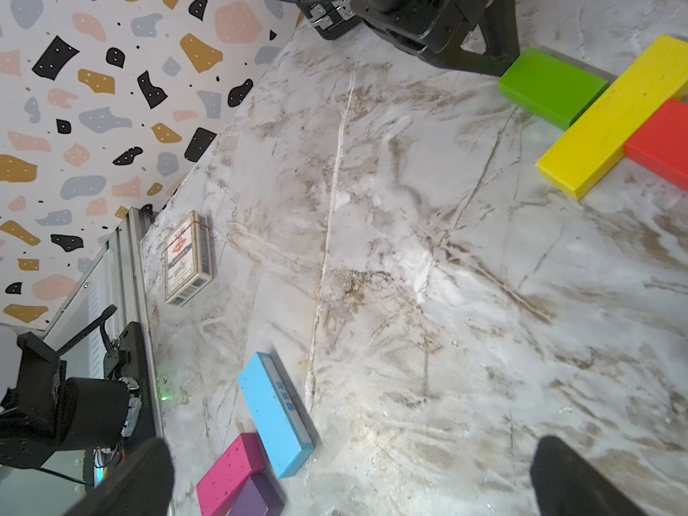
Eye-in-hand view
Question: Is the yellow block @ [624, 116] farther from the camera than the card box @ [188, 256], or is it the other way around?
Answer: card box

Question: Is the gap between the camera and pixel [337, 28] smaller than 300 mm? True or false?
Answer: false

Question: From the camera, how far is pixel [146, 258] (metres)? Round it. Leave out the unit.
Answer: 0.52

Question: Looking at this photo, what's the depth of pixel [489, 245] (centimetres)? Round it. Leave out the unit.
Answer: 23

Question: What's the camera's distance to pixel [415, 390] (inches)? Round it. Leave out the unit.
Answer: 9

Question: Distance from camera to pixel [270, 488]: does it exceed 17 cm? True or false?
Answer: true

